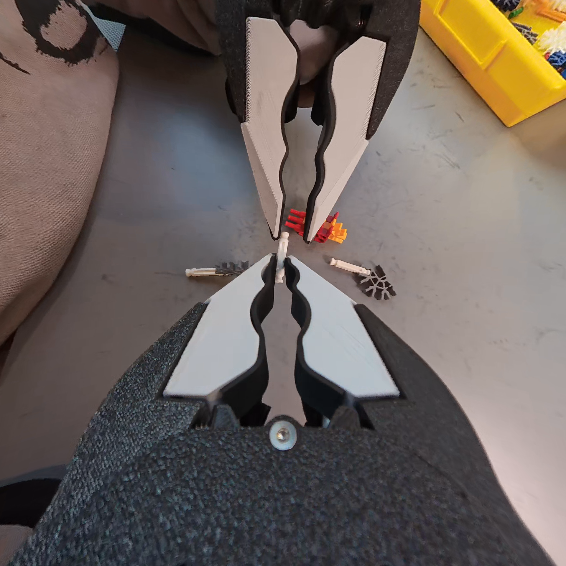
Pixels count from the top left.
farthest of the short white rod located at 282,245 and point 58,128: point 58,128
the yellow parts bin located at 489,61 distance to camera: 8.6 inches
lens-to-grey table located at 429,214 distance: 8.5 inches
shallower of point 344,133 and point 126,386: point 126,386
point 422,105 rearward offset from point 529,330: 1.8 inches
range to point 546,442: 7.1 inches
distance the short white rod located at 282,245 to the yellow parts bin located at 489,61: 10.7 inches
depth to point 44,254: 6.4 inches
